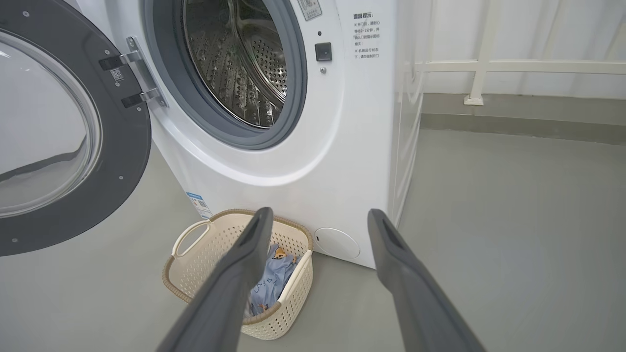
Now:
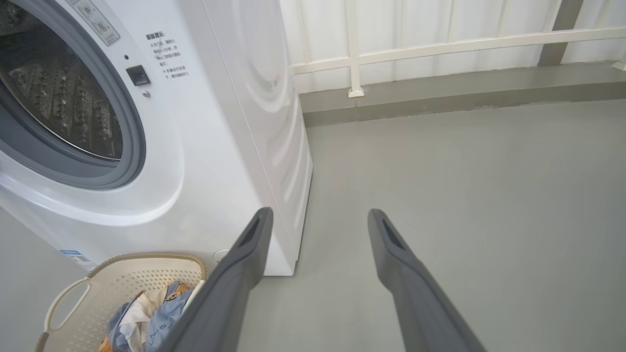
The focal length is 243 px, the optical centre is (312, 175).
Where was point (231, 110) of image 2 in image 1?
[398, 97]
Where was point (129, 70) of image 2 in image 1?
[317, 46]
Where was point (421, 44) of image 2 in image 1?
[566, 59]
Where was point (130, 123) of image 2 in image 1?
[296, 95]
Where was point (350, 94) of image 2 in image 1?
[467, 100]
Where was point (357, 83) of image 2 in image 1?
[478, 91]
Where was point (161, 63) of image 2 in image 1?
[356, 43]
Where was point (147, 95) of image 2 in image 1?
[324, 71]
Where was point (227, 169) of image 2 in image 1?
[372, 154]
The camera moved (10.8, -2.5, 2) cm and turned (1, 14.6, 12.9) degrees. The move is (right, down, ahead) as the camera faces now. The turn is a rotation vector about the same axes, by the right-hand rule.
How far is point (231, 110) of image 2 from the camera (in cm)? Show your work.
Same point in image 1: (398, 97)
Lens distortion: small
With the camera's turn undone = (398, 97) rotated by (-1, -14.6, -12.9) degrees = (315, 95)
Parallax in x = 315 - 231 = 84 px
Pixels from centre = 315 - 312 = 3 px
Depth = (focal length × move right - pixels from centre × move ahead) / parallax = (243 × 10.8 - 3 × 2) / 84 = (2624.4 - 6) / 84 = 2618.4 / 84 = 31.2 cm
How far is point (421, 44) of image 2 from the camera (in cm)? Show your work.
Same point in image 1: (566, 59)
Lens distortion: too large to triangulate
Depth by eye ≈ 100.9 cm
